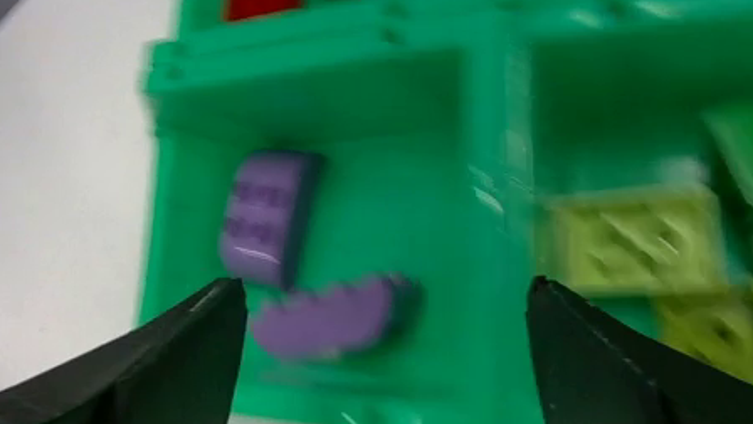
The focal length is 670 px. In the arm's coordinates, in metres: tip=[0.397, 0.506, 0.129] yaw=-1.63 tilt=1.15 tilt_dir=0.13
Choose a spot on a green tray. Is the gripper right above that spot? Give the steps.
Green tray: at (501, 86)
Where the gripper would land: (503, 326)
Error right in the image ≈ 0.023 m
Error up in the image ≈ 0.058 m
Image right, in the arm's axes = (cos(yaw), sin(yaw)) = (cos(-1.63), sin(-1.63)) = (-0.059, -0.998)
Image up, in the arm's axes = (-sin(yaw), cos(yaw)) = (0.998, -0.059)
Move = error right · image right + error up · image up = 0.023 · (-0.059, -0.998) + 0.058 · (0.998, -0.059) = (0.057, -0.026) m
Target = tip + move = (0.397, 0.506) + (0.057, -0.026) = (0.454, 0.480) m
Distance to move = √(0.057² + (-0.026)²) = 0.063 m
Lined up (within 0.02 m)? 0.063 ≥ 0.02, so no
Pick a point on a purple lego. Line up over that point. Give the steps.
Purple lego: at (266, 212)
Where the gripper would land: (503, 326)
Error right in the image ≈ -0.094 m
Error up in the image ≈ 0.049 m
Image right, in the arm's axes = (cos(yaw), sin(yaw)) = (cos(-1.63), sin(-1.63)) = (-0.059, -0.998)
Image up, in the arm's axes = (-sin(yaw), cos(yaw)) = (0.998, -0.059)
Move = error right · image right + error up · image up = -0.094 · (-0.059, -0.998) + 0.049 · (0.998, -0.059) = (0.054, 0.091) m
Target = tip + move = (0.397, 0.506) + (0.054, 0.091) = (0.451, 0.597) m
Distance to move = √(0.054² + 0.091²) = 0.106 m
Lined up before the move (within 0.02 m)? 0.106 ≥ 0.02, so no
